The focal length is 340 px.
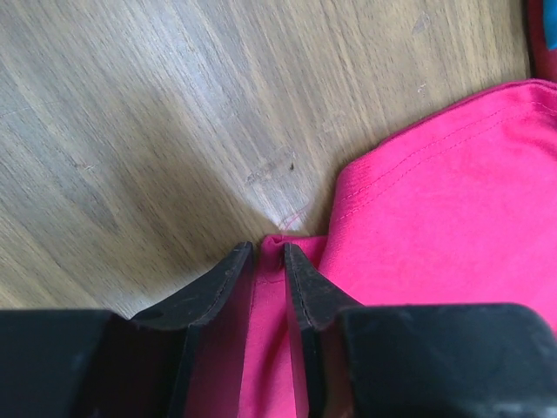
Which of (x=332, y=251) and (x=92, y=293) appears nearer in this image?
(x=92, y=293)

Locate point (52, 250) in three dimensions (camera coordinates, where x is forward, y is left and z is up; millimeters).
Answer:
(125, 85, -14)

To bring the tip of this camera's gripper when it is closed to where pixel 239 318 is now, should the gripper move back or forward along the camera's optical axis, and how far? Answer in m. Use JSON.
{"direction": "back", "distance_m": 0.028}

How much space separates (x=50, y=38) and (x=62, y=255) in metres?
0.075

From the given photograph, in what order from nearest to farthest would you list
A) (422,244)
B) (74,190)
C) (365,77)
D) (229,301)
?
(229,301) < (74,190) < (365,77) < (422,244)

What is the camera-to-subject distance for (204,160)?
135mm

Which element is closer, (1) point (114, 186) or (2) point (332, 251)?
(1) point (114, 186)

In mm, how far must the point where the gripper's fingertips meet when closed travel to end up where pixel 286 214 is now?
18

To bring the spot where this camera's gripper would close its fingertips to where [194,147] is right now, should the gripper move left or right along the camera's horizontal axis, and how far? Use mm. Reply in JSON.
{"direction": "left", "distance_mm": 28}

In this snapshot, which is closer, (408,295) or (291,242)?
(291,242)

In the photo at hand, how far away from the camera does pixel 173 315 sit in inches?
2.91

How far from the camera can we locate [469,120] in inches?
6.61

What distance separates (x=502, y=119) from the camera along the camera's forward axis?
17.6 centimetres

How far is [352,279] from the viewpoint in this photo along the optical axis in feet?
0.560

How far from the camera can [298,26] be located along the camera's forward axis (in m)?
0.133

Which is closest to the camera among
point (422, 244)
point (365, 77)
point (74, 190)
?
point (74, 190)

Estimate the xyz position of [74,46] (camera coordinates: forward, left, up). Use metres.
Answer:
(0.110, 0.068, 0.055)

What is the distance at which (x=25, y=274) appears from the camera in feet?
0.407

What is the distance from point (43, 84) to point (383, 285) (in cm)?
17.1

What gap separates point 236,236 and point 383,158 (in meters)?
0.075

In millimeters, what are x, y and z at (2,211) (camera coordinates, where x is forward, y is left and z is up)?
(116, 96, 1)

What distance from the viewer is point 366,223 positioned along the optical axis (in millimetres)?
162

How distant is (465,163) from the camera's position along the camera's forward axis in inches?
6.94

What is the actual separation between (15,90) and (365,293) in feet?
0.550

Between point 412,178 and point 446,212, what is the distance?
0.116ft

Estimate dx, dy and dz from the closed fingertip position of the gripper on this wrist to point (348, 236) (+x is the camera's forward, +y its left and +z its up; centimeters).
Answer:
(1.1, -3.8, 0.6)

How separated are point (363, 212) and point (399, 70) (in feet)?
0.217
